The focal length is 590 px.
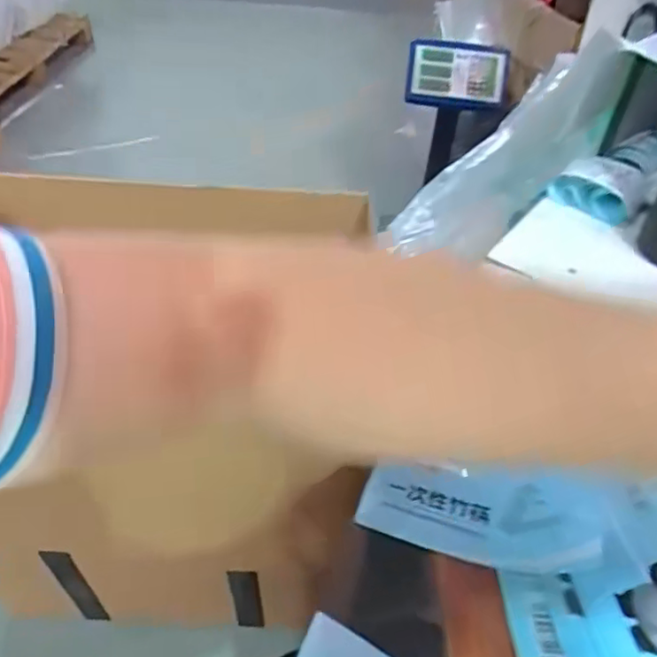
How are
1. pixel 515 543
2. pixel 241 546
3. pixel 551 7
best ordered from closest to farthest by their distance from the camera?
pixel 515 543, pixel 241 546, pixel 551 7

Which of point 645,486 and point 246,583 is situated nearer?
point 645,486

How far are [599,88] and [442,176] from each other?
0.734 ft

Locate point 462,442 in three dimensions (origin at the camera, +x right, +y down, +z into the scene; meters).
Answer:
(0.043, 0.036, 0.186)

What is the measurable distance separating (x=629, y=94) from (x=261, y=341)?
60.4cm

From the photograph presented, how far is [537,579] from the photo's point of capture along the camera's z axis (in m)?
0.466

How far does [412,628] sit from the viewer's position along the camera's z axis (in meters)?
0.741

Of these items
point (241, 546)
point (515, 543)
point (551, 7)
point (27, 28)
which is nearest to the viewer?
point (515, 543)

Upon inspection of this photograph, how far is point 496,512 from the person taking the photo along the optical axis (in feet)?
1.635

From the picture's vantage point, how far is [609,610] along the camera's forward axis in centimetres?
44.8

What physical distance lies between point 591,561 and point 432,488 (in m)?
0.136

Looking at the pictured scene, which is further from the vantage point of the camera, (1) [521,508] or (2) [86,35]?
(2) [86,35]

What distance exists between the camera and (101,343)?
9.39 inches

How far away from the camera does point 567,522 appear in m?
0.488

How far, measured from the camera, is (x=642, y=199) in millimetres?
615

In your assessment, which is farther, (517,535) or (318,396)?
(517,535)

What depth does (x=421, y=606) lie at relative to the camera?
2.423 feet

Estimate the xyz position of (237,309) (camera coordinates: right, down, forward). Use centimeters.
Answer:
(-3.1, -0.7, 20.3)

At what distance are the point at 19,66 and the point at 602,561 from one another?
259.4cm

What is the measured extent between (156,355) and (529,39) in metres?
1.405

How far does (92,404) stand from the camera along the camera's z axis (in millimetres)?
262

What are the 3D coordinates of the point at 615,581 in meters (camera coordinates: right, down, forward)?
(0.225, 0.198, 0.459)

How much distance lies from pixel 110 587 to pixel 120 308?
2.659 ft
